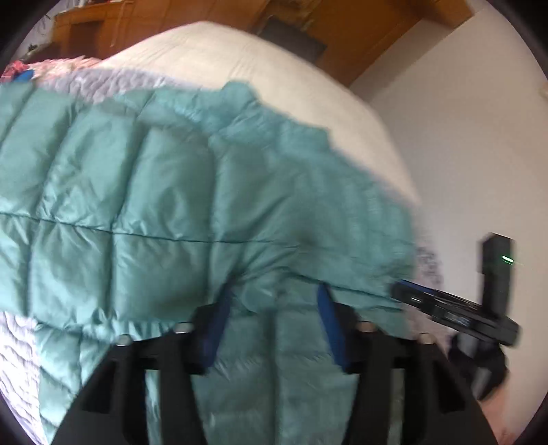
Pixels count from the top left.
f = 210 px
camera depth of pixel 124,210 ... 15.8cm.
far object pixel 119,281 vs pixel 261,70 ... Pixel 261,70.
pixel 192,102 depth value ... 25.5cm.
